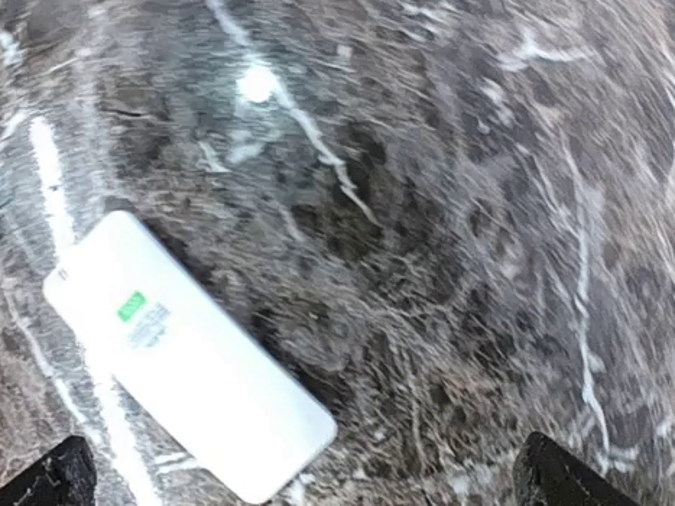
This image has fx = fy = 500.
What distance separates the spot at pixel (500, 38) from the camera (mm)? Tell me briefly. Around 252 mm.
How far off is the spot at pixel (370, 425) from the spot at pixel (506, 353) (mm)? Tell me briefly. 75 mm
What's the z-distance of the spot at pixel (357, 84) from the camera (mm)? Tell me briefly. 237 mm or so.
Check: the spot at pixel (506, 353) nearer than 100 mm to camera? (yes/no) No.
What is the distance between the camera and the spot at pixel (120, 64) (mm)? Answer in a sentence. It's 222 mm away.
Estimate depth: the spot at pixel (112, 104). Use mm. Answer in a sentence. The spot at pixel (112, 104) sits about 219 mm away.
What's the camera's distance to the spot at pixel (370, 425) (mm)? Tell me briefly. Depth: 222 mm.
